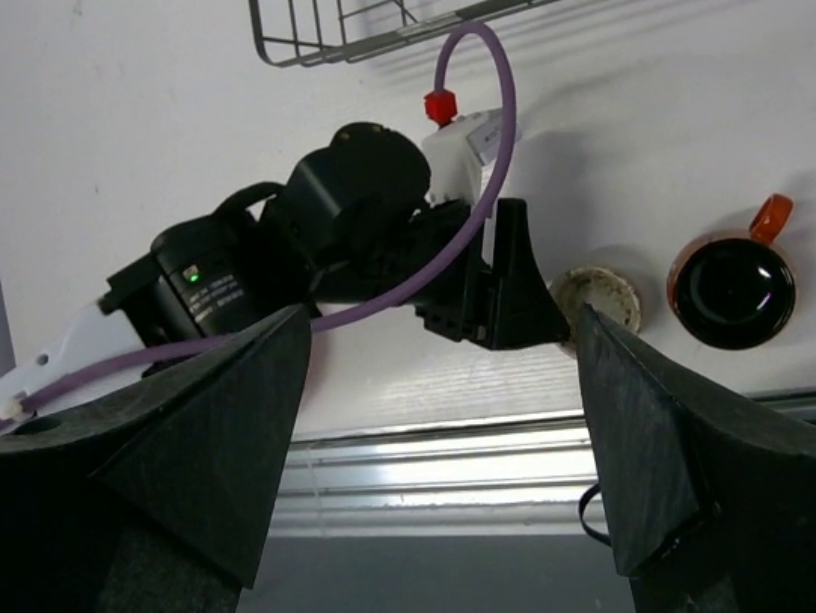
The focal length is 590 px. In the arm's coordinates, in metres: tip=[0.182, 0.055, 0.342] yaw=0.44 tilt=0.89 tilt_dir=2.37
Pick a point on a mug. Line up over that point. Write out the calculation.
Mug: pixel (732, 295)
Spot straight below the gripper: (634, 245)
Error right in the picture ≈ 0.070 m
Error up in the picture ≈ -0.030 m
Picture right, in the arm's axes = (cos(yaw), sin(yaw)) = (cos(0.44), sin(0.44)) = (0.905, 0.426)
Picture up, in the arm's axes = (-sin(yaw), cos(yaw)) = (-0.426, 0.905)
Move = error right × picture right + error up × picture up = 0.070 × (0.905, 0.426) + (-0.030) × (-0.426, 0.905) = (0.076, 0.003) m
Goal = tip + move = (0.182, 0.055) + (0.076, 0.003) = (0.258, 0.058) m
Length of the move = √(0.076² + 0.003²) = 0.076 m
Lined up before moving (within 0.02 m)? 0.076 ≥ 0.02, so no
